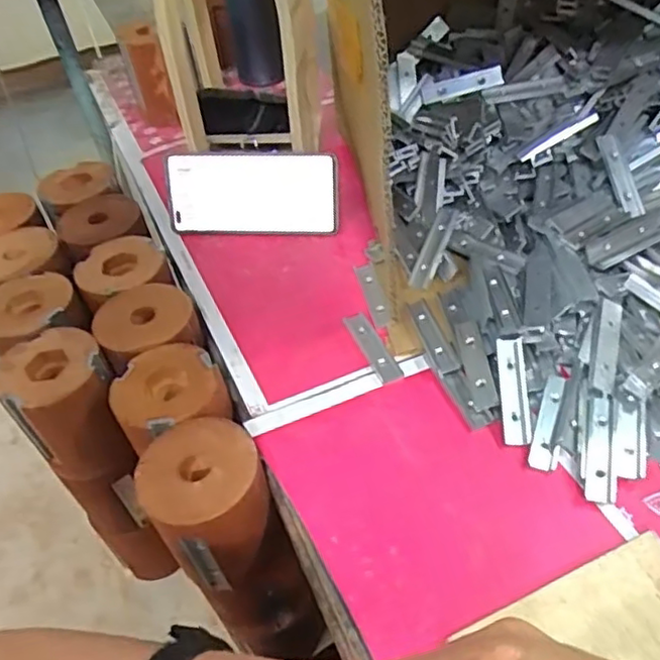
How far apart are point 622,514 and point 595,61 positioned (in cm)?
43.9

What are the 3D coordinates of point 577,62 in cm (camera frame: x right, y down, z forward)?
(23.9, -25.8, 62.3)

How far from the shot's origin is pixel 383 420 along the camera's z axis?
0.470 meters

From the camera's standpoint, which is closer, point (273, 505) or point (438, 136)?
point (273, 505)

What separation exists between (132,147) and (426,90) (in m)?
0.352

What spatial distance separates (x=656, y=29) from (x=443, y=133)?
25.3 centimetres

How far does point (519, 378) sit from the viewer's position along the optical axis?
1.523ft

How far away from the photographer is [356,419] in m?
0.472

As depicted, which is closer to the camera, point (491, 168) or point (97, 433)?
point (97, 433)

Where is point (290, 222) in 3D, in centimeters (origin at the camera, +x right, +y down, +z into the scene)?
(-3.8, -10.5, 63.8)

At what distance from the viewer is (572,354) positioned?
49.3 centimetres

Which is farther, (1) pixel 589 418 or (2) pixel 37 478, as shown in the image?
(2) pixel 37 478

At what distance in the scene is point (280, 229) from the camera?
64.3cm

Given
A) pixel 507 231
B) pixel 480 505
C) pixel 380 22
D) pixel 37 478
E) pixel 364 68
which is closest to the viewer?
pixel 380 22

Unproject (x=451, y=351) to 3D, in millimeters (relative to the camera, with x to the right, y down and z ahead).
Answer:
(95, 17, 502)

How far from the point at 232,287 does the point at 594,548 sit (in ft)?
1.236

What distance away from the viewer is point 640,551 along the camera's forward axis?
1.228 feet

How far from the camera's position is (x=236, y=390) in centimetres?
50.7

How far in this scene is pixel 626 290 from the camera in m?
0.497

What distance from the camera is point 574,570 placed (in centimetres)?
37.1

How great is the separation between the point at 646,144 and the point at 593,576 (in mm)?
420

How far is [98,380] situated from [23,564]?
367 millimetres

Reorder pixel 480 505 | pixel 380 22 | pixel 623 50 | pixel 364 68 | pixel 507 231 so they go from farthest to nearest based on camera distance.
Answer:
pixel 623 50
pixel 507 231
pixel 364 68
pixel 480 505
pixel 380 22
